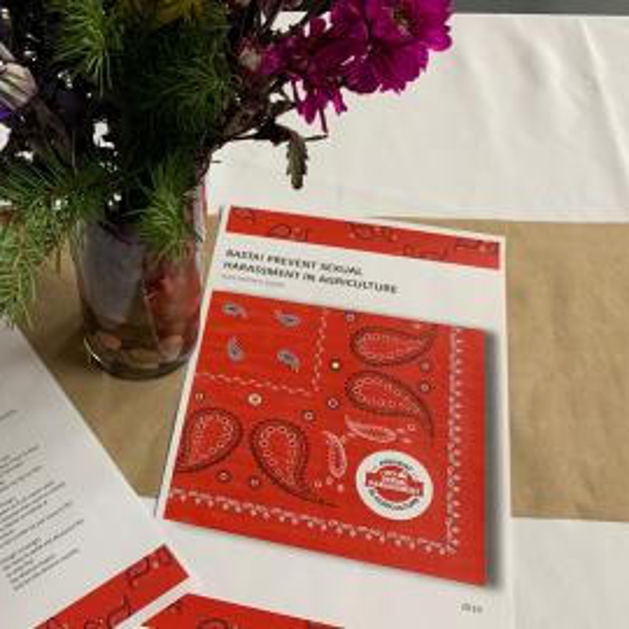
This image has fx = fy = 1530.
Q: need width of the glass vase at pixel (138,297)
A: Roughly 9.0 cm
Q: Depth of the glass vase at pixel (138,297) from the viewer?
A: Roughly 113.7 cm
Q: What's the range from the camera to the evergreen pine sprig at pixel (1,238)?
A: Roughly 103.2 cm
